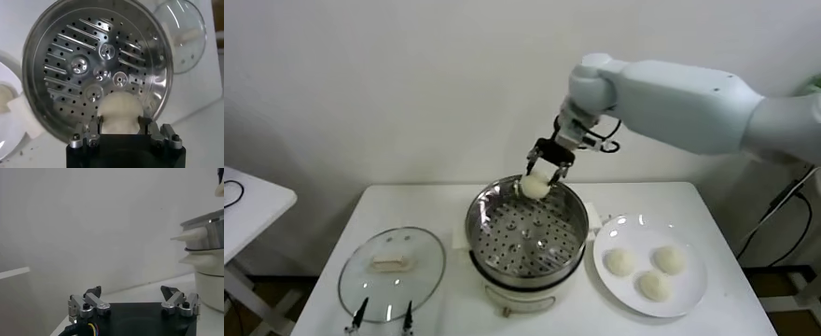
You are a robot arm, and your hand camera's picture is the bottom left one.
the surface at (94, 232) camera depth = 71.5 cm
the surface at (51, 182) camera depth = 72.0 cm
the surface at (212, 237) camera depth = 28.1 cm
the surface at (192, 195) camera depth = 65.2 cm
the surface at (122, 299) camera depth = 58.5 cm
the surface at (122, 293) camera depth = 67.2 cm
